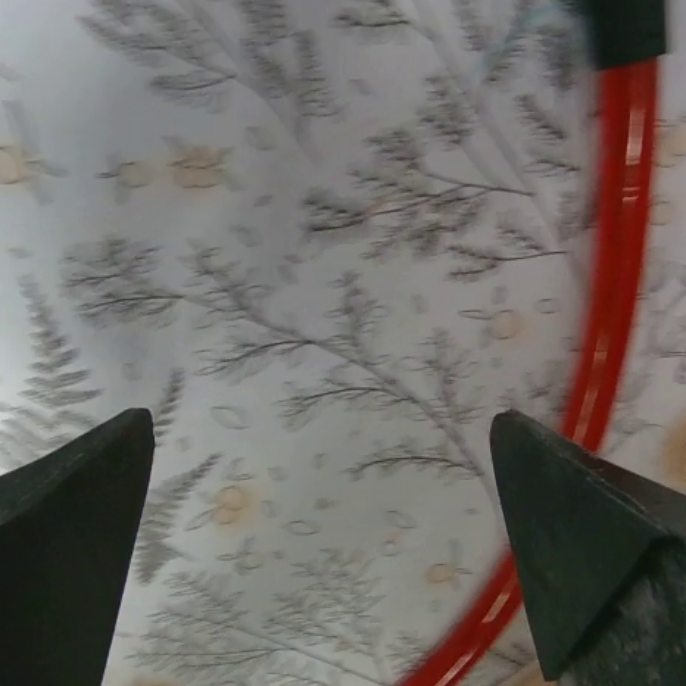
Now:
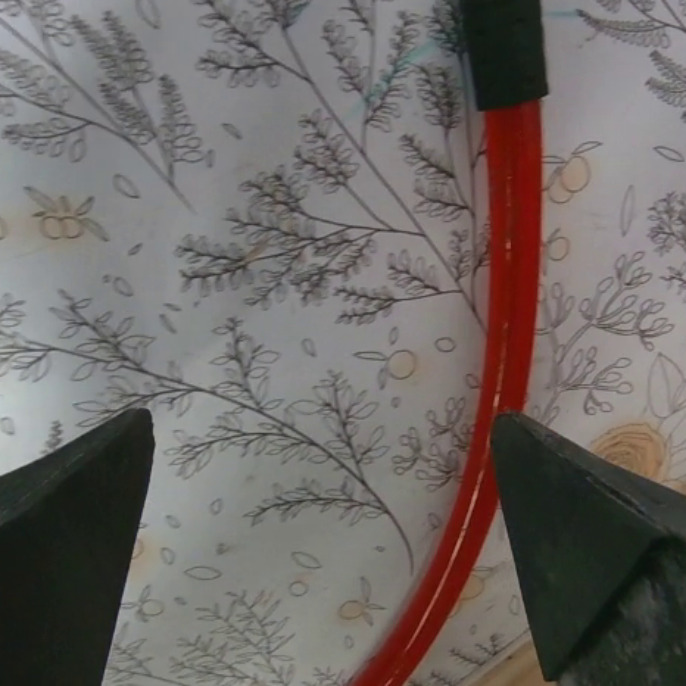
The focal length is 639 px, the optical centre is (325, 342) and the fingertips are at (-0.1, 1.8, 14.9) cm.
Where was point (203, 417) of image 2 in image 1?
[313, 370]
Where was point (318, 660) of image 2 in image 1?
[405, 623]
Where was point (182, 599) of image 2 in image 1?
[280, 553]
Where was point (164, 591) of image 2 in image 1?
[263, 544]
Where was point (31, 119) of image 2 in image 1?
[176, 71]
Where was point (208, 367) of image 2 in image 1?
[321, 320]
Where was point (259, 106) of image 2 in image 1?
[387, 63]
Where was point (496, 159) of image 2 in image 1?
[610, 120]
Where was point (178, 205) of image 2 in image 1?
[305, 158]
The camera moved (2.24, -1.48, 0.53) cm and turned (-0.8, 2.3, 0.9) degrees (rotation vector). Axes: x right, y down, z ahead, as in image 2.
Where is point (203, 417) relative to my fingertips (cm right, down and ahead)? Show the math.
In image 1: (313, 370)
Lens distortion: small
Corrected for the turn = (313, 370) rotated by (0.8, -2.3, -0.9) degrees = (288, 361)
Disparity in x = 288 − 203 = 85 px
Pixels from centre = 288 − 325 = -37 px
Depth = (focal length × move right − pixels from centre × move ahead) ÷ disparity = (639 × 2.24 − (-37) × 0.53) ÷ 85 = (1431.36 − (-19.61)) ÷ 85 = 1450.97 ÷ 85 = 17.1 cm
Right of the camera = (x − centre x) × depth ÷ focal length = (203 − 325) × 17.1 ÷ 639 = -3.3 cm
Down from the camera = (y − centre y) × depth ÷ focal length = (417 − 342) × 17.1 ÷ 639 = 2.0 cm
Offset = (right, down, depth) − fingertips = (-3.3, 2.0, 17.1) − (-0.1, 1.8, 14.9) = (-3.2, 0.2, 2.2) cm
If I closed now, would that point be between the fingertips? maybe
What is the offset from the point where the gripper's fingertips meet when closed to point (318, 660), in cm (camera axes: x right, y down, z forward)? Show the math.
In image 1: (405, 623)
Lens distortion: small
Corrected for the turn = (405, 623) rotated by (0.8, -2.3, -0.9) degrees = (383, 610)
Disparity in x = 383 − 318 = 65 px
Pixels from centre = 383 − 325 = 58 px
Depth = (focal length × move right − pixels from centre × move ahead) ÷ disparity = (639 × 2.24 − 58 × 0.53) ÷ 65 = (1431.36 − 30.74) ÷ 65 = 1400.62 ÷ 65 = 21.5 cm
Right of the camera = (x − centre x) × depth ÷ focal length = (318 − 325) × 21.5 ÷ 639 = -0.2 cm
Down from the camera = (y − centre y) × depth ÷ focal length = (660 − 342) × 21.5 ÷ 639 = 10.7 cm
Offset = (right, down, depth) − fingertips = (-0.2, 10.7, 21.5) − (-0.1, 1.8, 14.9) = (-0.1, 8.9, 6.6) cm
If I closed now, would that point be between the fingertips? no
